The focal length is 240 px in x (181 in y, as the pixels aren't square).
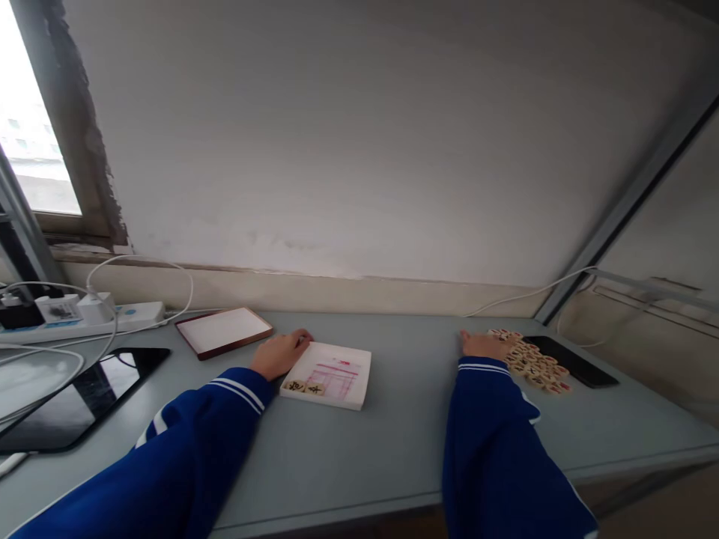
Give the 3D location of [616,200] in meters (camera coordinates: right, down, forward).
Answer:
(0.601, -0.215, 0.537)

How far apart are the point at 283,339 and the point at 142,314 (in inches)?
11.03

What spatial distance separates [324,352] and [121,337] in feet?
1.137

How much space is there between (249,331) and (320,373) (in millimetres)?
162

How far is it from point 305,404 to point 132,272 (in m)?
0.506

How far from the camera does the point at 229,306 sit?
52.2 centimetres

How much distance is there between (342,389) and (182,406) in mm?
197

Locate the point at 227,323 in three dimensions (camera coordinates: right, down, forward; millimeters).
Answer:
(-249, 133, 448)

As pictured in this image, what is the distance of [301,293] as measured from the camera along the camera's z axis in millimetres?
541

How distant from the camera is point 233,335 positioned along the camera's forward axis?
0.413m

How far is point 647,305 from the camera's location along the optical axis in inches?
23.17

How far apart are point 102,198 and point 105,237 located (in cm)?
9.1

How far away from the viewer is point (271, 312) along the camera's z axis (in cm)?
56.9

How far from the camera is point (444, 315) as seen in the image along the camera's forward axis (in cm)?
64.4

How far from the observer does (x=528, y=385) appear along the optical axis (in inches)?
15.90

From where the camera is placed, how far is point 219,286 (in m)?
0.502

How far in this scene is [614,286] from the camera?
692 millimetres

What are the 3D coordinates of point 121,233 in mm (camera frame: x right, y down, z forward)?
(-429, -85, 437)
